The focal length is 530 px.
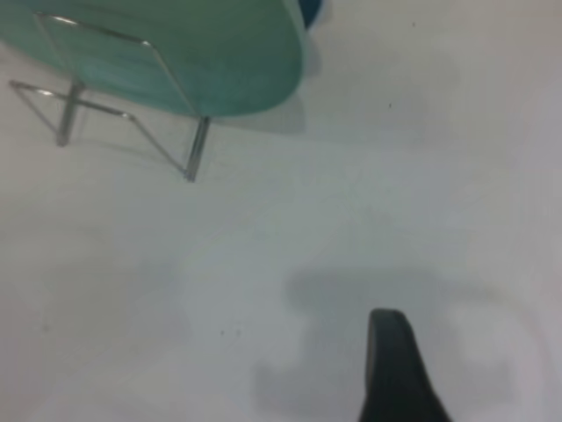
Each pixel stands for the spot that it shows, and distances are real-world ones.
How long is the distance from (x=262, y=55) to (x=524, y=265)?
8.41 inches

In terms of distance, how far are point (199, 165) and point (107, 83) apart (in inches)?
2.90

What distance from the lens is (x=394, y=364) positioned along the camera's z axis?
9.8 cm

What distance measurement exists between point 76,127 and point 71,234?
69 millimetres

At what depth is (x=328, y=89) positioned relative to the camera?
35.3 cm

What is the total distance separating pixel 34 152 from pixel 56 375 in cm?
13.9

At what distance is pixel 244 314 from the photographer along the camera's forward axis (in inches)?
12.90

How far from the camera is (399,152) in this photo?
34.7 cm

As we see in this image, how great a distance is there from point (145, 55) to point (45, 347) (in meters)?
0.182

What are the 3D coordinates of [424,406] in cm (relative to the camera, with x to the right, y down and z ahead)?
(2.4, 3.1, 8.6)

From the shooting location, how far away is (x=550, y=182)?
34.6 cm

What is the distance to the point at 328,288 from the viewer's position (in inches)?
13.05

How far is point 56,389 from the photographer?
319 mm

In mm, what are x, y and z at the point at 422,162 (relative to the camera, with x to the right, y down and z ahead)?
(95, -34, 346)

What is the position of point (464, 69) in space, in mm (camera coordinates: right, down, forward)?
(125, -97, 358)

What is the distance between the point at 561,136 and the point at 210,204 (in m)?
0.233

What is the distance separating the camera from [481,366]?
32.6 cm

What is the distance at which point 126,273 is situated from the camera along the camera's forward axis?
0.330 meters
